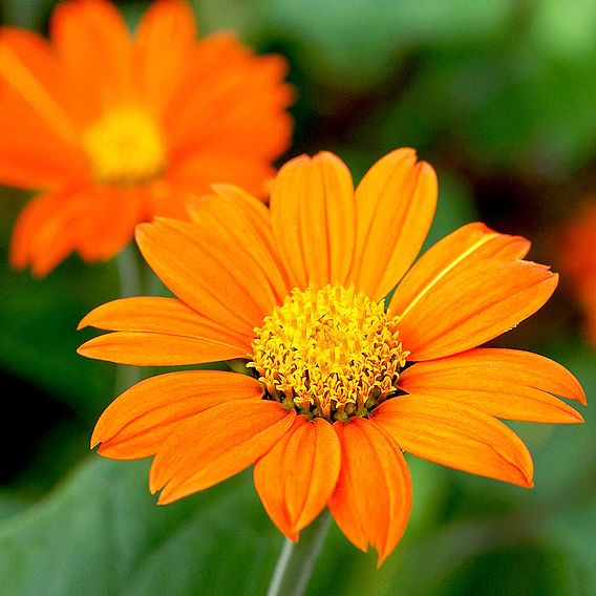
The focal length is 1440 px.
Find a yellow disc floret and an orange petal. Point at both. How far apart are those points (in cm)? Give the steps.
Yellow disc floret: at (328, 353), depth ≈ 20.5 cm
Orange petal: at (498, 384), depth ≈ 18.8 cm
Difference across the image ≈ 2.2 cm
Depth difference = 20.5 - 18.8 = 1.7 cm
Straight-line distance = √(difference across the image² + depth difference²) = √(2.2² + 1.7²) = 2.8 cm
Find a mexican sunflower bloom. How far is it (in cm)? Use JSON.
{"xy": [327, 346], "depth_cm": 20.7}
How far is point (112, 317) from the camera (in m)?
0.20
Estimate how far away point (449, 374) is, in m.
0.20
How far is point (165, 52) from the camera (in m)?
0.30
